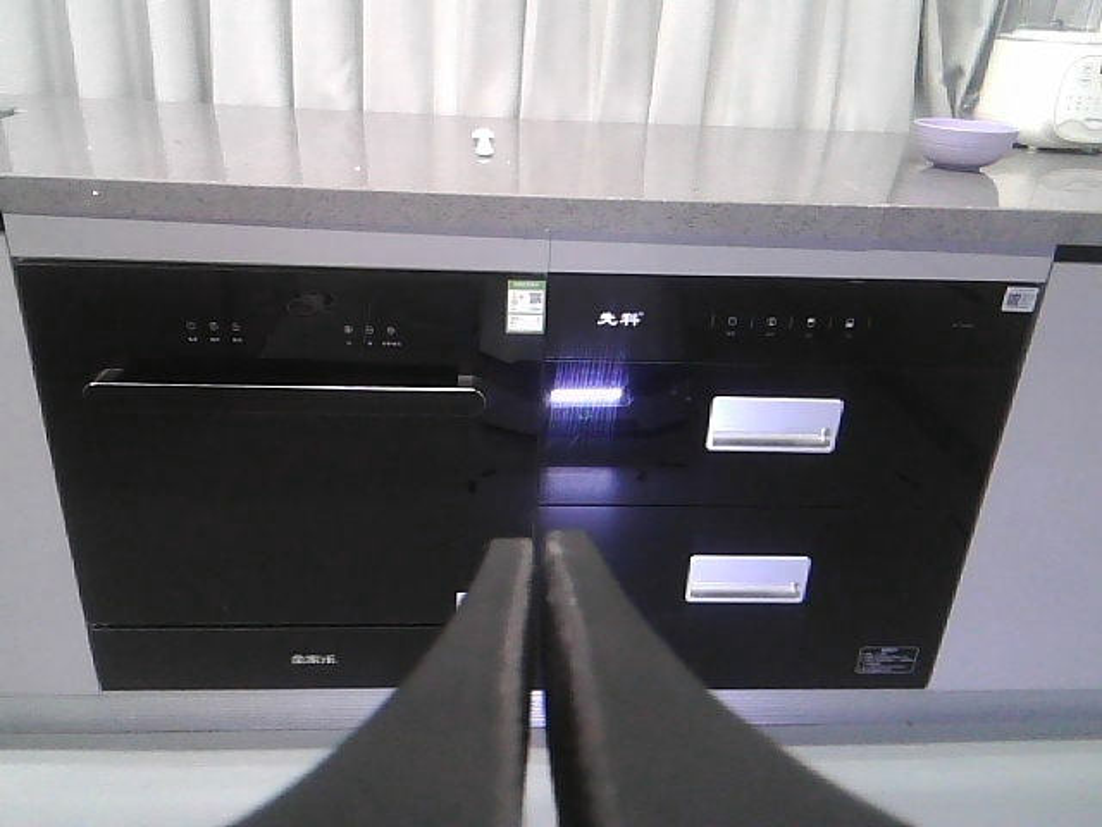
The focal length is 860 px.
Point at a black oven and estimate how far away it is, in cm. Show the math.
Location: (293, 448)
Edge pixels: (57, 475), (534, 475)
Size in pixels = 534 - 57 = 477 px
Physical size ≈ 57.5 cm
Depth = focal length * physical size / size in pixels = 860 * 57.5 / 477 = 103.7 cm
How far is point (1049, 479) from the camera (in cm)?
110.2
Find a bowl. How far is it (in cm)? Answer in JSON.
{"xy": [961, 145], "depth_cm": 114.5}
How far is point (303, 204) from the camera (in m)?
0.93
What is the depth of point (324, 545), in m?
1.11
